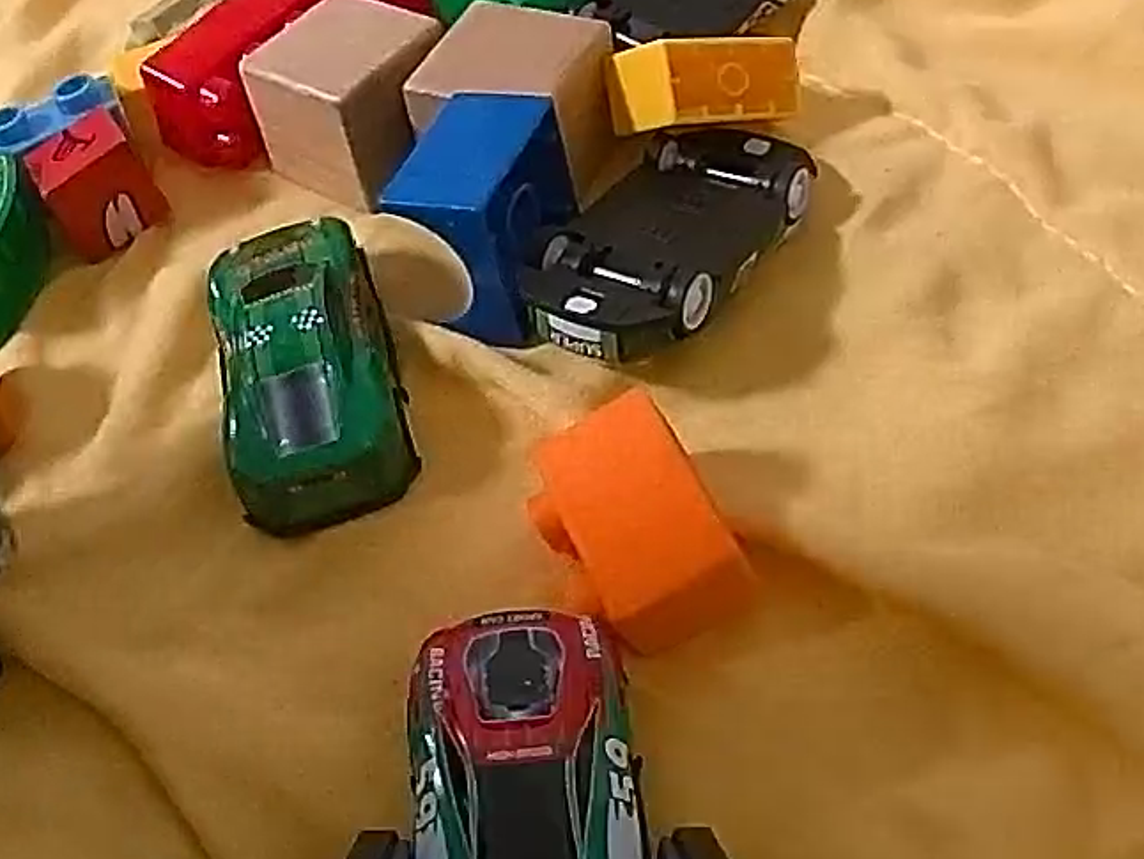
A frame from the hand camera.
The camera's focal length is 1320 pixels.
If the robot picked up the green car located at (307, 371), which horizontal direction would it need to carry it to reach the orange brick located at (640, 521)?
right
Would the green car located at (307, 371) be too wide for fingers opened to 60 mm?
no
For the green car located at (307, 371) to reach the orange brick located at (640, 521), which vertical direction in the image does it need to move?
down
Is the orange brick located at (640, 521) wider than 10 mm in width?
yes
